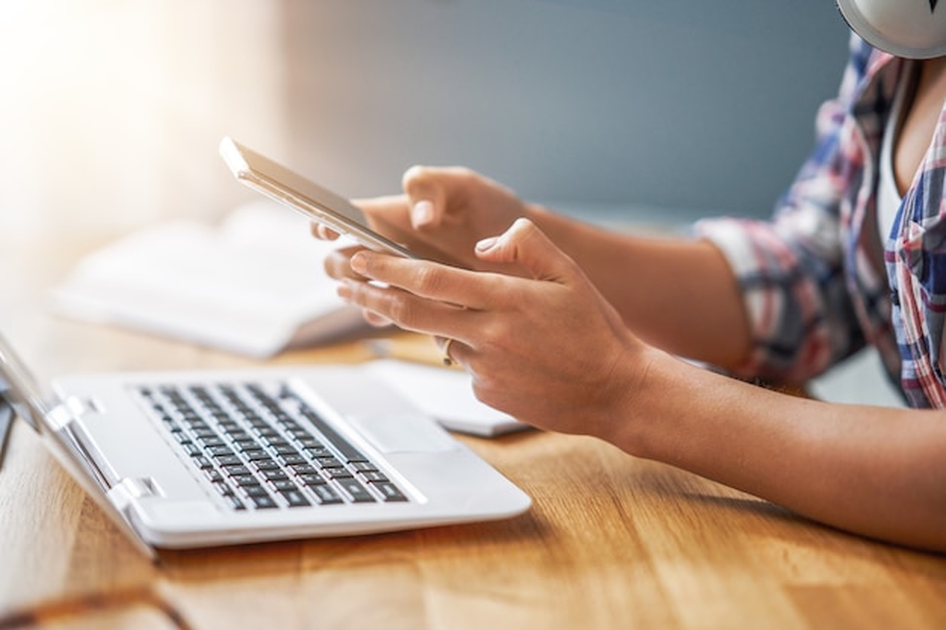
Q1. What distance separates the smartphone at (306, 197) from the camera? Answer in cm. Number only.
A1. 119.7

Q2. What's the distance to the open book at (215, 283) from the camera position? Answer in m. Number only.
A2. 1.679

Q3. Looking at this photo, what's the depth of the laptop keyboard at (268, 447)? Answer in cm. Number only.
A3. 120.3

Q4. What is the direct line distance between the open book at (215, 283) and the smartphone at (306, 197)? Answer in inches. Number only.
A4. 19.8

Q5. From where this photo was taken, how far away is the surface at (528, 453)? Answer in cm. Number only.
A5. 130.7

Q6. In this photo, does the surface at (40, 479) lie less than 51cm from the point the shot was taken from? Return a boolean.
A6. False

